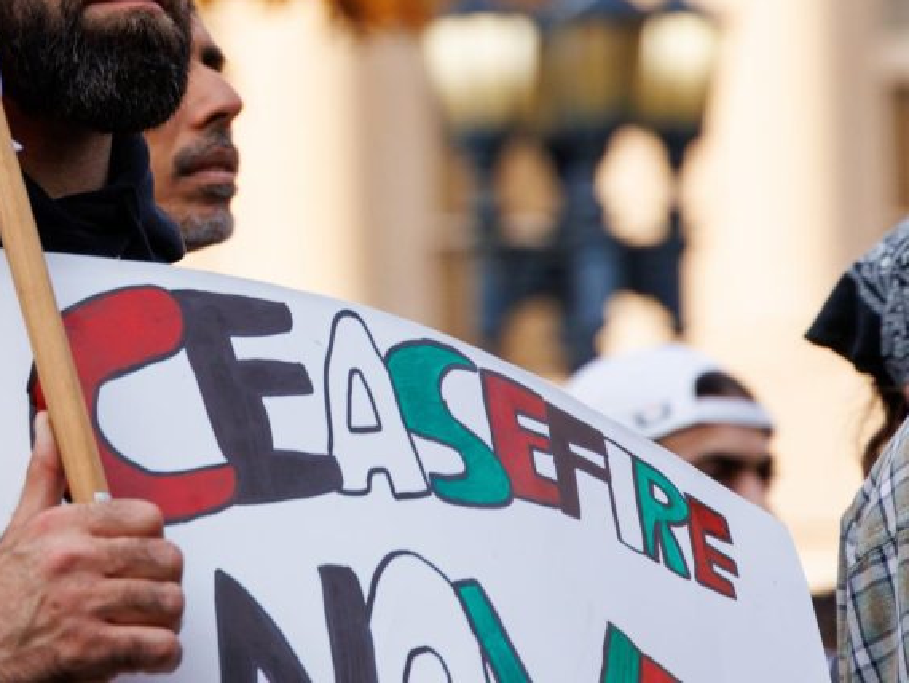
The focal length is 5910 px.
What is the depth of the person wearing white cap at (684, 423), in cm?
909.2
